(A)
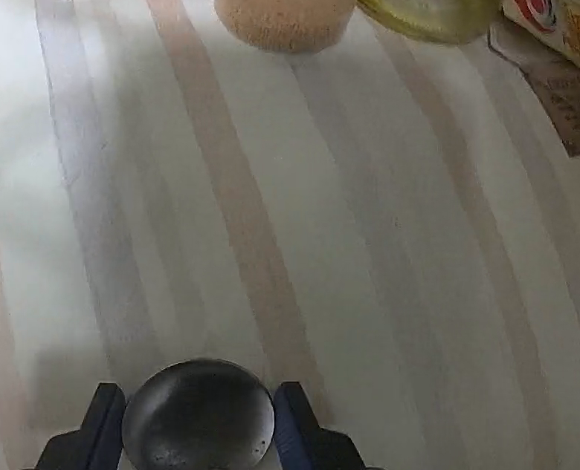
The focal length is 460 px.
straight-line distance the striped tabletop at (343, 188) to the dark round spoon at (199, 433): 9 centimeters
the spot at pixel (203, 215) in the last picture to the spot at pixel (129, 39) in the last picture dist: 8 centimeters
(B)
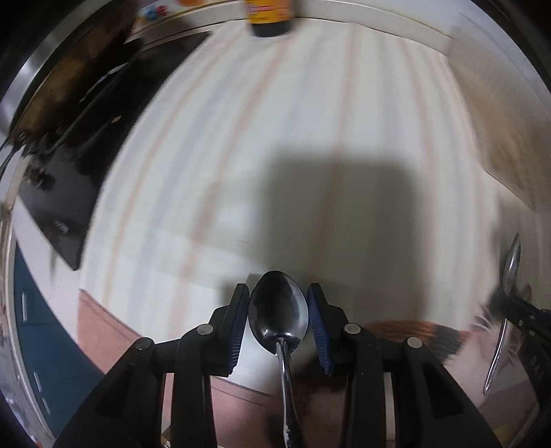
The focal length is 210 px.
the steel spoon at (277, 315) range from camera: 10 centimeters
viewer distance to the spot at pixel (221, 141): 15 centimeters
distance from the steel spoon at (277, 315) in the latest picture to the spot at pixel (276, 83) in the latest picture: 18 centimeters
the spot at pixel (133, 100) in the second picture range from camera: 18 centimeters
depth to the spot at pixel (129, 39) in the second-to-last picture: 15 centimeters
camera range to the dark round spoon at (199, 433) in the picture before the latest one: 11 centimeters
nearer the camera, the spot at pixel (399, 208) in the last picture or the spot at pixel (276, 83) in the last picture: The spot at pixel (399, 208) in the last picture
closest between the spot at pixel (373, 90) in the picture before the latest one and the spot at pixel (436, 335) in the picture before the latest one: The spot at pixel (436, 335) in the picture before the latest one
